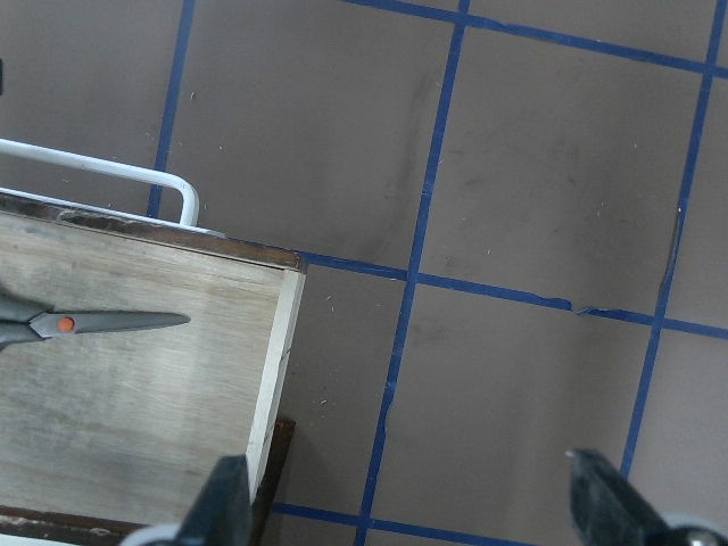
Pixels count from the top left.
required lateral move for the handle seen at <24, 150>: Left.
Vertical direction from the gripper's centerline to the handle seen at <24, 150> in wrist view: Up.
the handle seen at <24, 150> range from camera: 333 millimetres.
